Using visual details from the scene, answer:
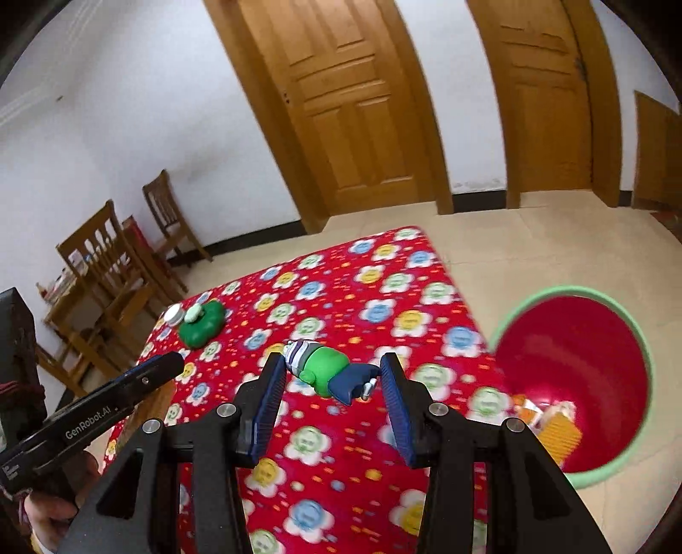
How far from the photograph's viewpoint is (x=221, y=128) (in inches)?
52.18

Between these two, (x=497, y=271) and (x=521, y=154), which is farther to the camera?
(x=521, y=154)

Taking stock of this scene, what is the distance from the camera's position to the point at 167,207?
175.9 centimetres

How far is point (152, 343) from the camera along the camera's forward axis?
1.393 feet

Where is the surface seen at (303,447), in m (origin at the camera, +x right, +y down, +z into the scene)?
(-0.028, 0.139, 0.204)

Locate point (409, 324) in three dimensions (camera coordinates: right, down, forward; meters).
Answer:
(0.078, 0.035, 0.266)

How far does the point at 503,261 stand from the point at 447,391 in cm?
109.1

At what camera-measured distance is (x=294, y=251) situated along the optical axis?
1699 mm

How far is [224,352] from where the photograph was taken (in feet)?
1.10

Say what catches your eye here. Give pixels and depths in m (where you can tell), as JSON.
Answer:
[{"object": "green figurine", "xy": [326, 371], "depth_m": 0.106}, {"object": "bin", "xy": [597, 341]}]

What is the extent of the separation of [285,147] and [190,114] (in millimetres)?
741

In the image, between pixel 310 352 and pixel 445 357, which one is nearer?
pixel 310 352

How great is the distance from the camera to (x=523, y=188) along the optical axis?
1.32m

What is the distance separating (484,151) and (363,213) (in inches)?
36.20

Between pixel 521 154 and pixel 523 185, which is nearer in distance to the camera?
pixel 521 154

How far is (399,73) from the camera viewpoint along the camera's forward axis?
1070 millimetres

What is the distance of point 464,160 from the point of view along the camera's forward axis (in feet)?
3.88

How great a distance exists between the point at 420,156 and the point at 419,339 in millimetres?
1512
